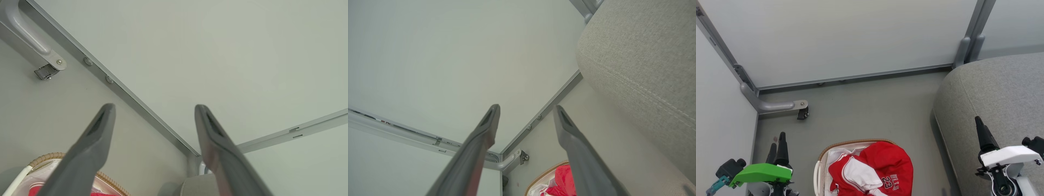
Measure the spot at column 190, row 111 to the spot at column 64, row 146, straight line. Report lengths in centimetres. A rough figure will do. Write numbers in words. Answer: forty-six centimetres
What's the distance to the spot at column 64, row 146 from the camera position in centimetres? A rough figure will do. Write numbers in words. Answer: fifty-one centimetres
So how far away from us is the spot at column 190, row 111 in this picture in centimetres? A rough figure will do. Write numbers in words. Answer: seventy-seven centimetres
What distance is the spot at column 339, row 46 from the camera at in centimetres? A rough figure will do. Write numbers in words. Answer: fifty-seven centimetres
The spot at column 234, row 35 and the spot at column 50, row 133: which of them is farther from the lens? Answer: the spot at column 234, row 35
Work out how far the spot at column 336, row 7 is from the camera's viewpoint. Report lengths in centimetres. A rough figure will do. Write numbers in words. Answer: fifty centimetres
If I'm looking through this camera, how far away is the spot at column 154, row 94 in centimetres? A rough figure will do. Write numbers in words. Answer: seventy-three centimetres
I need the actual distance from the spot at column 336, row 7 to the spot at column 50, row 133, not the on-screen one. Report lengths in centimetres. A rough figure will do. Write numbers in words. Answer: seventy-nine centimetres
